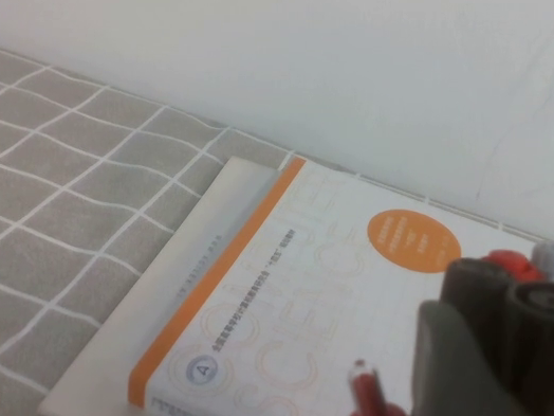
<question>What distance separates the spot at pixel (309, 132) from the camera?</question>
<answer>The depth is 45 centimetres.</answer>
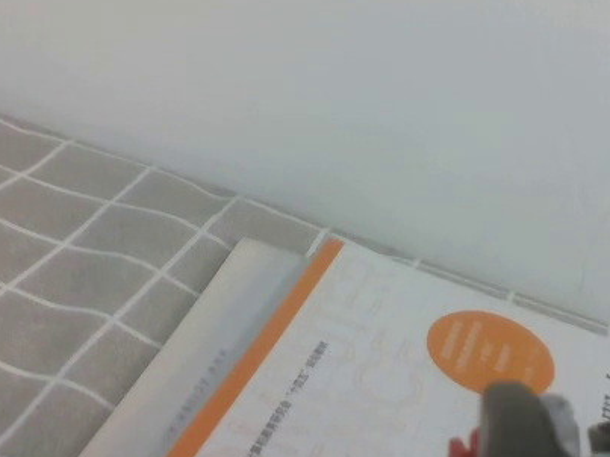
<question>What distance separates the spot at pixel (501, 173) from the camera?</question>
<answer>The depth is 43 centimetres.</answer>
